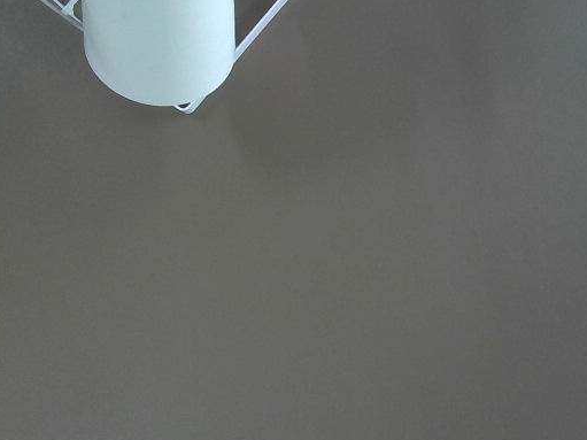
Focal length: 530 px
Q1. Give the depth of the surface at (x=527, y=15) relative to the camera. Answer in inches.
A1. 14 inches

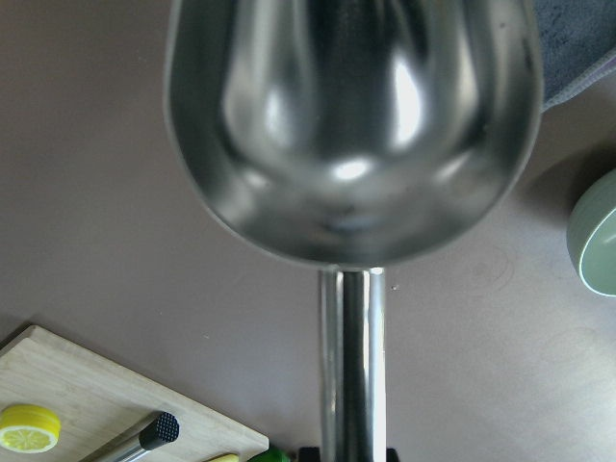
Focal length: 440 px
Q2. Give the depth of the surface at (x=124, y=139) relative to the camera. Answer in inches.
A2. 12 inches

